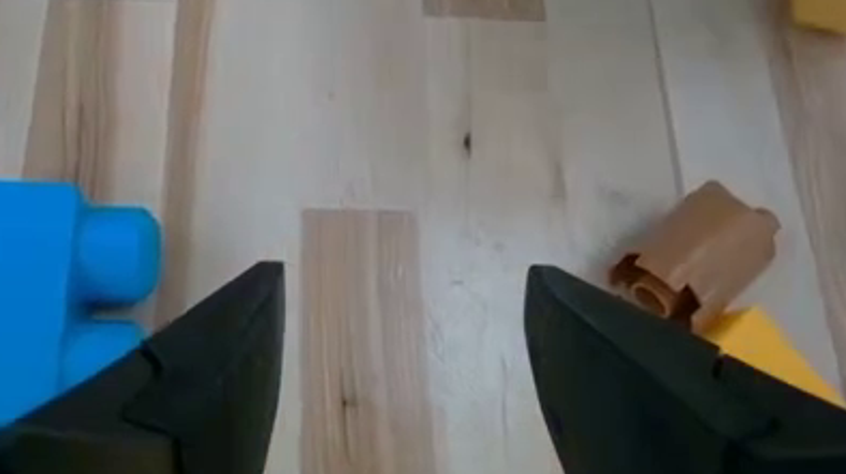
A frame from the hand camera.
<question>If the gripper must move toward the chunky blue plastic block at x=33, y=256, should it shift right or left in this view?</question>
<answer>Left.</answer>
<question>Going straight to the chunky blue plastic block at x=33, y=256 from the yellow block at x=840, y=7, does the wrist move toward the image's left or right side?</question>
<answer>Left.</answer>
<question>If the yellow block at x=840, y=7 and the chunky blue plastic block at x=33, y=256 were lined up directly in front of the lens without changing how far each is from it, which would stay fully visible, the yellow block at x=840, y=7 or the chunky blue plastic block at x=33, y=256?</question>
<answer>The chunky blue plastic block.</answer>
